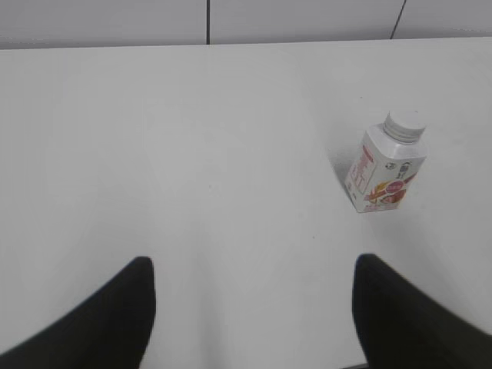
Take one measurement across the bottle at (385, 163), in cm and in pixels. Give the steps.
Actual size ≈ 6.4 cm
Edges: (360, 151), (413, 177)
Size in pixels = √((413 - 360)² + (177 - 151)²) = 59 px
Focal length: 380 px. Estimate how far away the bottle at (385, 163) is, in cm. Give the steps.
Depth = focal length · actual size / size in pixels = 380 · 6.4 / 59 = 41.2 cm
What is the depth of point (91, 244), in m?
0.404
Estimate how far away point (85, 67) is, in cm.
64.0
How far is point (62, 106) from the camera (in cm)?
56.3
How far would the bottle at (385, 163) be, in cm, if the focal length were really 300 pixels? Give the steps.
Depth = focal length · actual size / size in pixels = 300 · 6.4 / 59 = 32.5 cm
